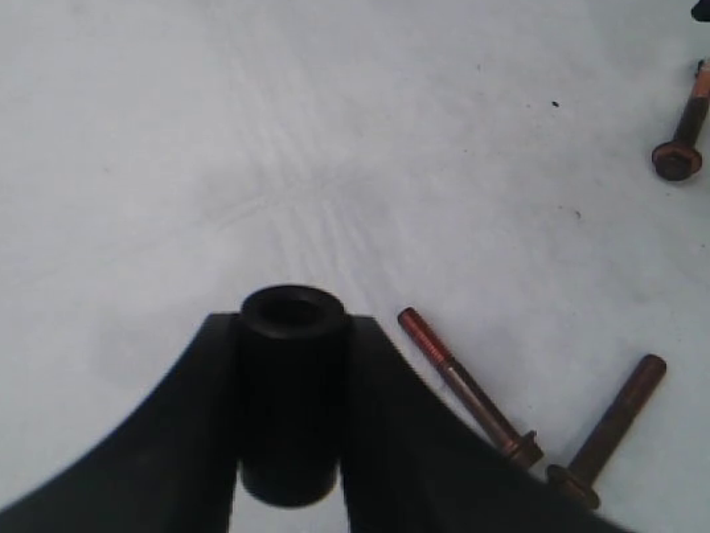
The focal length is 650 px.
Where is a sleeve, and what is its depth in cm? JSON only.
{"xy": [290, 429], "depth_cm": 10.5}
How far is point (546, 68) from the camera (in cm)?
34.3
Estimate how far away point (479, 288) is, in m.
0.288
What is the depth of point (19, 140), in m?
0.332
